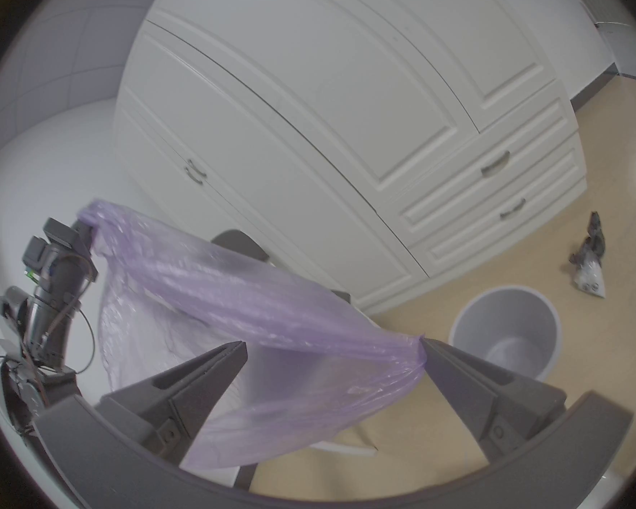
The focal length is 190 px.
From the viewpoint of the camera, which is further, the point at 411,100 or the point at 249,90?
the point at 249,90

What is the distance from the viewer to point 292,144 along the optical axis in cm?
51.8

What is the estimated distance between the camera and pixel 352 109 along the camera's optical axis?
1.378 ft

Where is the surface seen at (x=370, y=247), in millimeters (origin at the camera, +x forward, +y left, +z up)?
(674, -194, 26)

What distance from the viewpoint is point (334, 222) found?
650 millimetres

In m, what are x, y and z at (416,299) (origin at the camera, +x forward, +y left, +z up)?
(0.770, -0.444, -0.207)

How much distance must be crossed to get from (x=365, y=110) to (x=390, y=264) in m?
0.534

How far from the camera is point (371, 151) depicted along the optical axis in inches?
18.76

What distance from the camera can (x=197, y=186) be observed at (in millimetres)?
698

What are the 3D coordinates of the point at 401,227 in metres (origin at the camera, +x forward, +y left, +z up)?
(0.592, -0.281, 0.090)

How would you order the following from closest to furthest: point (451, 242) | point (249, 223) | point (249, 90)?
point (249, 90)
point (451, 242)
point (249, 223)

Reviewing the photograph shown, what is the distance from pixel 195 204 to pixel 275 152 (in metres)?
0.493

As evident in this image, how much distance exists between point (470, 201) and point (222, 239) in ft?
2.832

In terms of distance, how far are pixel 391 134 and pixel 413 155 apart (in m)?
0.086

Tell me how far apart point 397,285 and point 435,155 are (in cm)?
52.7

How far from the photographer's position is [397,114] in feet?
1.305

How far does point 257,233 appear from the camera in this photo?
0.772m

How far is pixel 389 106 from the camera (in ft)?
1.281

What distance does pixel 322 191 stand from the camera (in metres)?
0.593

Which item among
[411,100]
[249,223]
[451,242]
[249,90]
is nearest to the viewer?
[411,100]

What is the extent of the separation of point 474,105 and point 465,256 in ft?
1.671

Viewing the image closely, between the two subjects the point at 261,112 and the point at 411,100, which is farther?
the point at 261,112

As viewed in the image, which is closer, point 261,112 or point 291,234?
point 261,112
